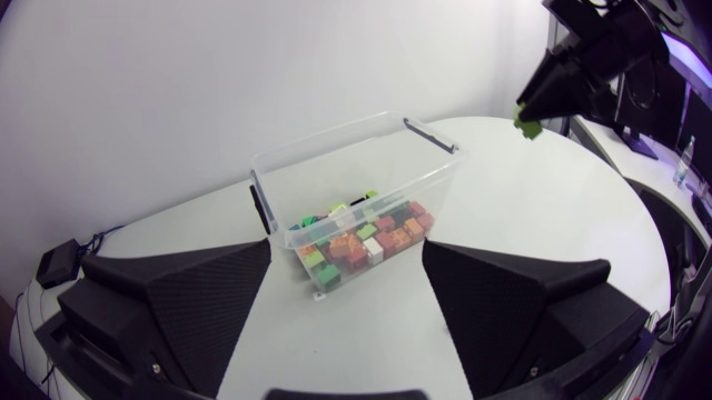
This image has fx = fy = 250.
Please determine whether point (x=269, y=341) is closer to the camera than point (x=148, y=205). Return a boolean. True
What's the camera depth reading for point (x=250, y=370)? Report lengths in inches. About 10 inches.
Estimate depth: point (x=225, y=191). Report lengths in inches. Maybe 23 inches.
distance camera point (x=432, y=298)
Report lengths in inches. About 13 inches from the camera.
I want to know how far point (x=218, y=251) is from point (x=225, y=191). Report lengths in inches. Close to 23 inches.
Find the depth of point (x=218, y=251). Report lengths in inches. It's about 3 inches away.
